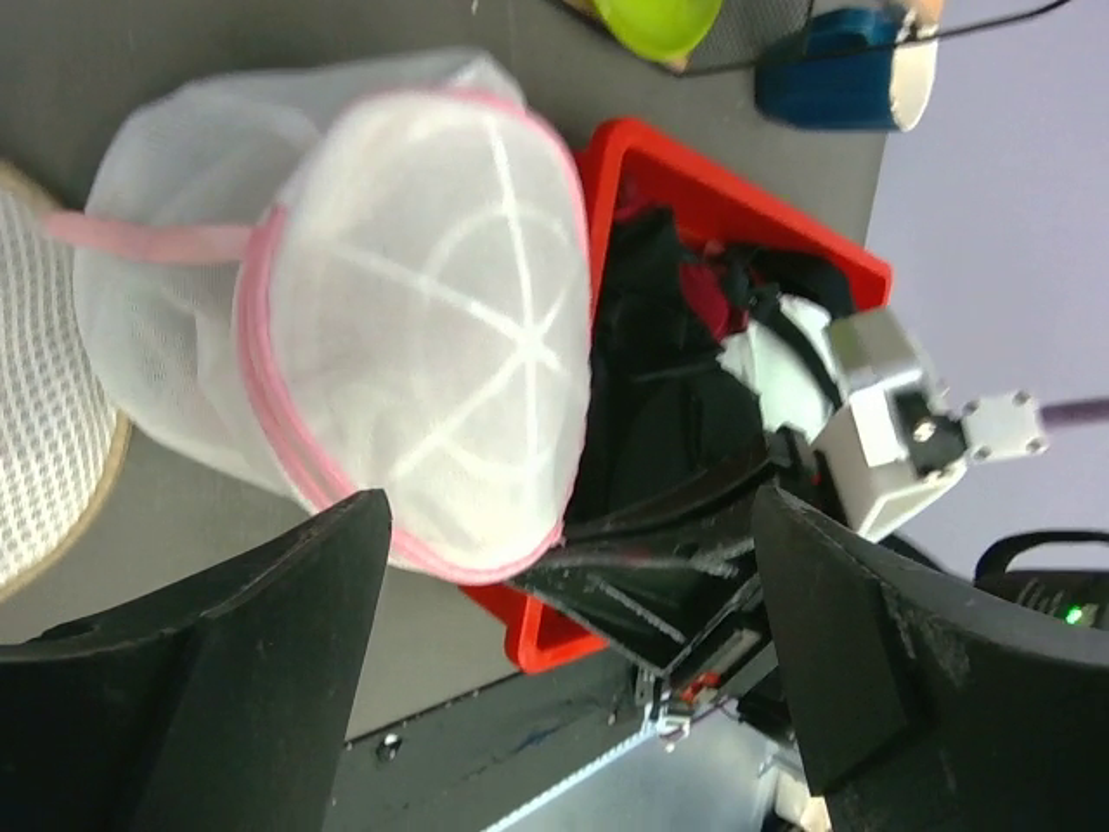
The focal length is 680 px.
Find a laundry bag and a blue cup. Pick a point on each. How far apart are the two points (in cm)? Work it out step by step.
Laundry bag: pixel (333, 276), depth ≈ 18.0 cm
Blue cup: pixel (863, 91), depth ≈ 47.3 cm
Offset across the image ≈ 33.5 cm
Depth offset = 47.3 - 18.0 = 29.3 cm
Total distance = √(offset across the image² + depth offset²) = √(33.5² + 29.3²) = 44.5 cm
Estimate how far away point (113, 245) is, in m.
0.212
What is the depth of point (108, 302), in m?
0.221
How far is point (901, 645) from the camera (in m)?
0.081
